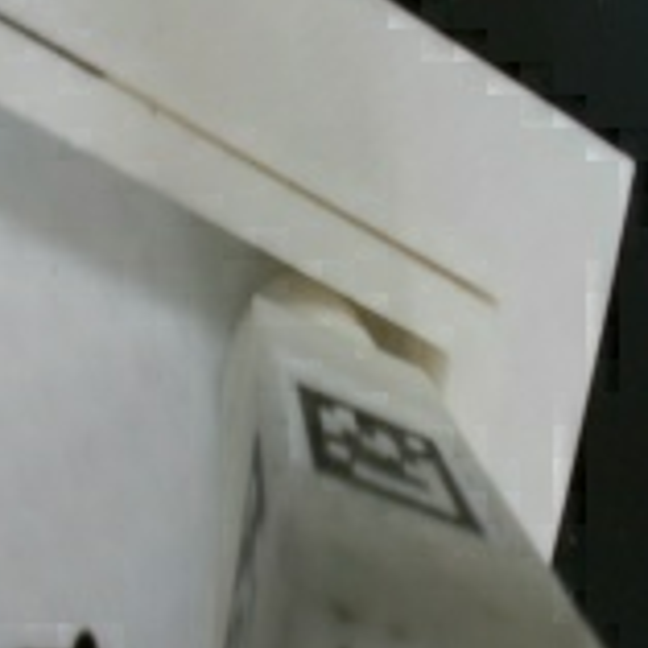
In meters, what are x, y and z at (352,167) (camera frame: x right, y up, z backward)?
(0.005, 0.015, -0.111)

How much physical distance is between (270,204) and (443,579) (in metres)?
0.055

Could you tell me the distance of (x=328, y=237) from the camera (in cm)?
11.3

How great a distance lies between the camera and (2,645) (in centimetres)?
13.6

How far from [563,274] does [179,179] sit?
2.68 inches

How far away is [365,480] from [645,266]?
10.0 cm

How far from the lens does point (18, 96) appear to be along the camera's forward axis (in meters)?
0.106

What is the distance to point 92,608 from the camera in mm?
137

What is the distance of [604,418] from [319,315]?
74 millimetres

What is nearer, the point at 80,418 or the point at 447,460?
the point at 447,460

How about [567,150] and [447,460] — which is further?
[567,150]

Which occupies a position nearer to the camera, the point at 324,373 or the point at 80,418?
the point at 324,373

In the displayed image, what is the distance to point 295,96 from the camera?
10.9cm

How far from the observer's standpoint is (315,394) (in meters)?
0.093

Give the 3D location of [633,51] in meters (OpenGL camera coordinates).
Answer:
(0.067, 0.033, -0.143)

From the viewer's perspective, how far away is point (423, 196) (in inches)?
4.44

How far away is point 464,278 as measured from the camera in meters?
0.116
